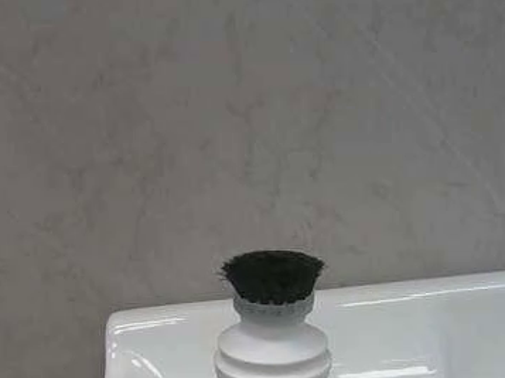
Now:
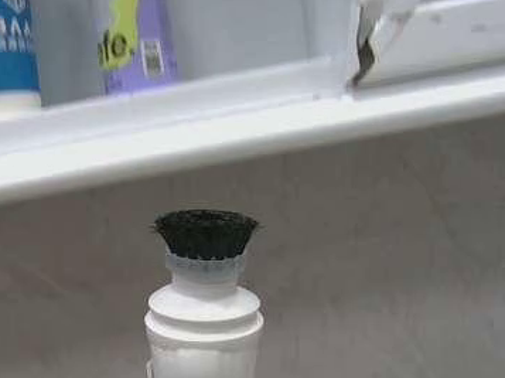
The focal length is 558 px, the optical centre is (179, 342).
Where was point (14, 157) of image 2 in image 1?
out of view
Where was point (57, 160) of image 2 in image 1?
out of view
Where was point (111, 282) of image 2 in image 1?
out of view
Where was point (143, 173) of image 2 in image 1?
out of view
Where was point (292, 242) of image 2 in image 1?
out of view
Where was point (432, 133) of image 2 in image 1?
out of view
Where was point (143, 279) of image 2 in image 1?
out of view
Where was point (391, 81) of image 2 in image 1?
out of view
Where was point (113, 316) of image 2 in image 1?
out of view
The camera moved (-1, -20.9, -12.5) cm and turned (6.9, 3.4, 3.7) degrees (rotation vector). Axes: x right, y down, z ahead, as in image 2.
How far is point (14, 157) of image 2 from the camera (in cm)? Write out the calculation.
In image 1: out of view, so can't triangulate
Estimated depth ≈ 29.7 cm
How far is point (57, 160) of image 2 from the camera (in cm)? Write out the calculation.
In image 1: out of view, so can't triangulate
Estimated depth ≈ 29.3 cm
